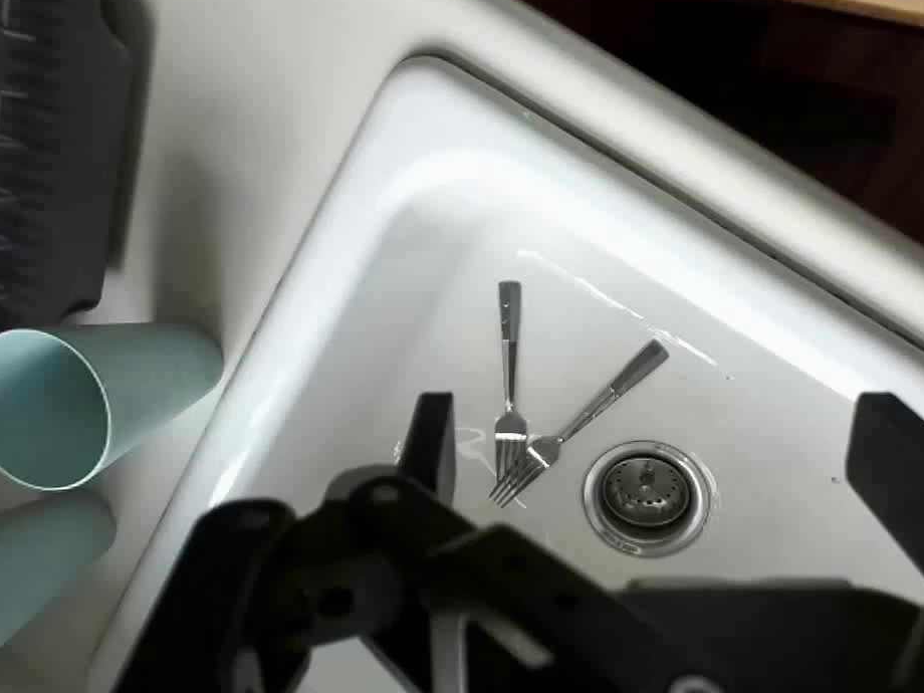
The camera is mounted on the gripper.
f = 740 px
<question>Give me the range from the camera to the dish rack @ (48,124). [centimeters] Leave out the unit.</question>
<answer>48</answer>
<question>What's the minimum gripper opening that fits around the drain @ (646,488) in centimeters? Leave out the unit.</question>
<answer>11</answer>
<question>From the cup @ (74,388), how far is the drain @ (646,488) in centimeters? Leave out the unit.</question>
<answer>47</answer>
